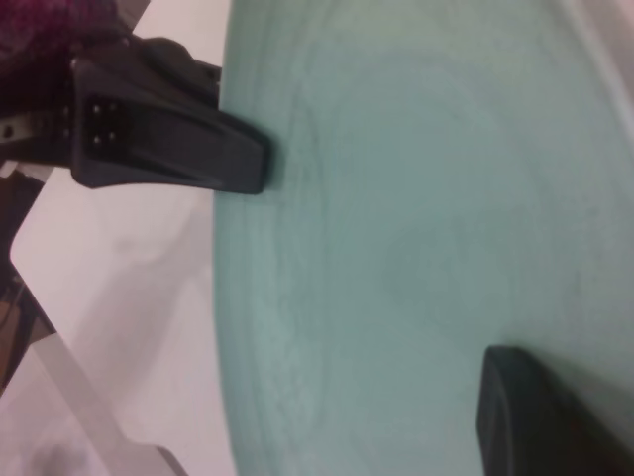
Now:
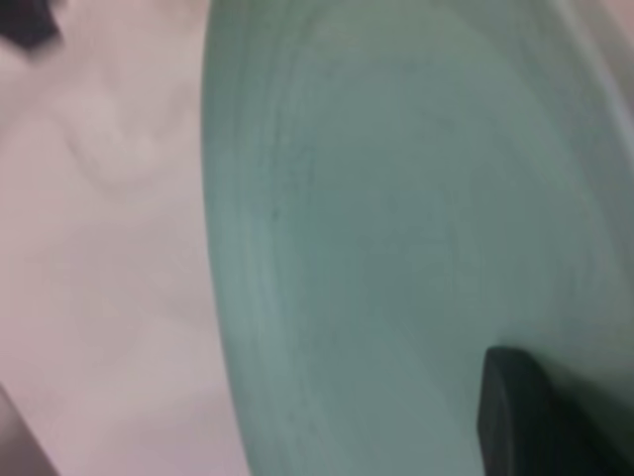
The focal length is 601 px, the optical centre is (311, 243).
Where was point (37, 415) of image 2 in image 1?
out of view
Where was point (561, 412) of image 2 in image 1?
on the gripper
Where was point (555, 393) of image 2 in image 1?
on the gripper
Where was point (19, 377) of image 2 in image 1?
out of view
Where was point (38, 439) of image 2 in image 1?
out of view
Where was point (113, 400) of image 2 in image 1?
out of view
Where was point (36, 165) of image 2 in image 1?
[212, 303]
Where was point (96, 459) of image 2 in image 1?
out of view
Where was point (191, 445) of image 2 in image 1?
out of view
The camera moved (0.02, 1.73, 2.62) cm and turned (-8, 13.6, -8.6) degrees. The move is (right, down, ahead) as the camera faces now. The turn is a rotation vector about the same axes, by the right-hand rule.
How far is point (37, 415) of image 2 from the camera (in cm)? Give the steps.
Same point in image 1: out of view, so can't triangulate
Depth by eye ≈ 35.7 cm
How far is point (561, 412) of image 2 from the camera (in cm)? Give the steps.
Same point in image 1: it moves with the camera, so can't triangulate
Depth by eye ≈ 9.9 cm
